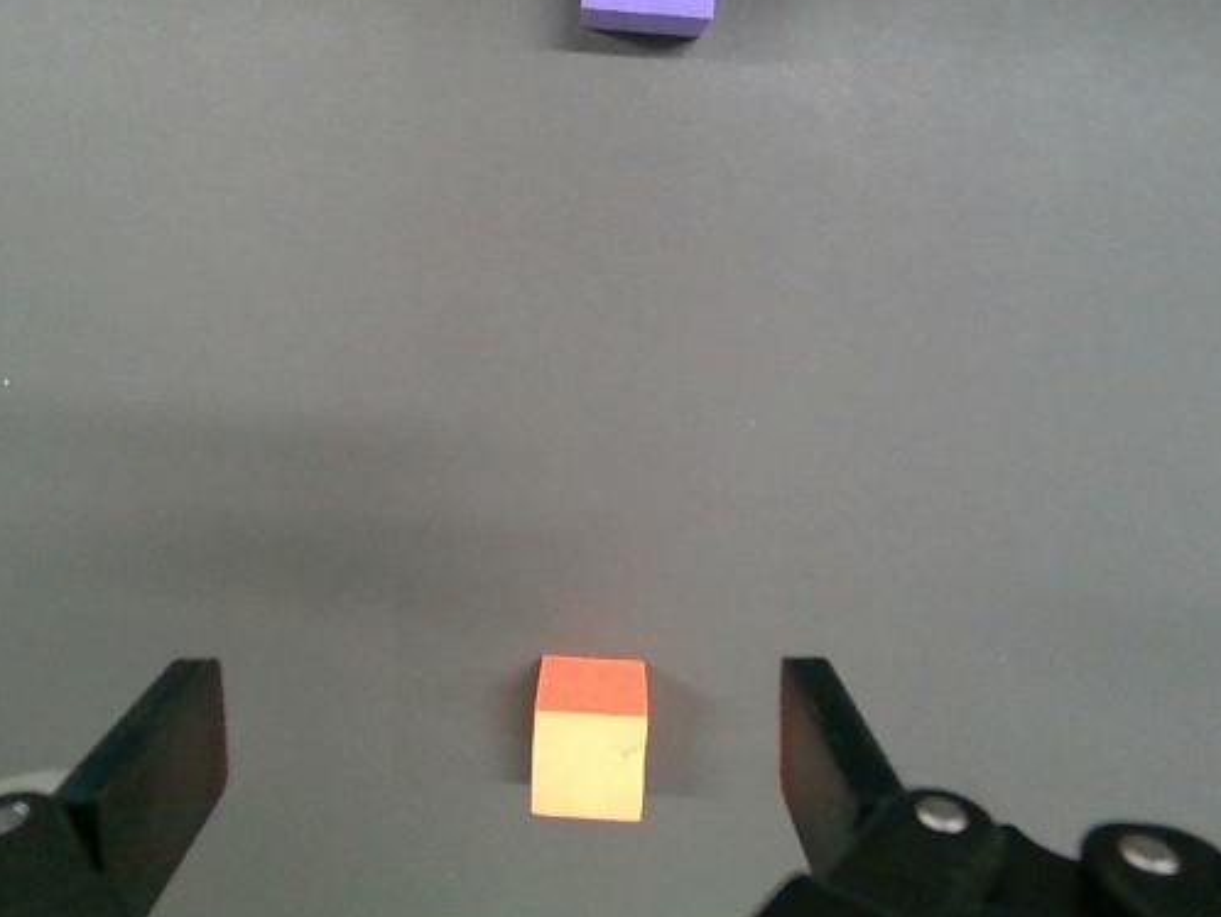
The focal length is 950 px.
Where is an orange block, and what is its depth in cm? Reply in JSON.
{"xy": [592, 707], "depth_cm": 50.3}
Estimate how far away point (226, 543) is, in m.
0.56
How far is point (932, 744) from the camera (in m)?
0.55
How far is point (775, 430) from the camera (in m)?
0.52
